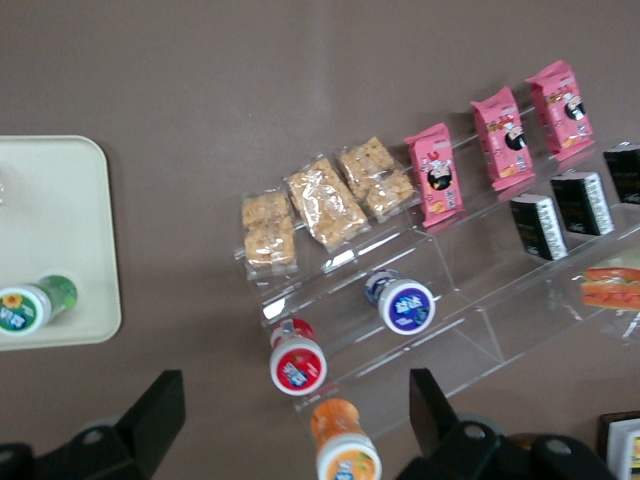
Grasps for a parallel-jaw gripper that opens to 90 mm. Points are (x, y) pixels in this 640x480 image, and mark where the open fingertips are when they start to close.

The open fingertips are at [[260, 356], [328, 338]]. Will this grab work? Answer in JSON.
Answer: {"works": true}

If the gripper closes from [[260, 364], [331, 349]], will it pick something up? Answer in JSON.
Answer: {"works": true}

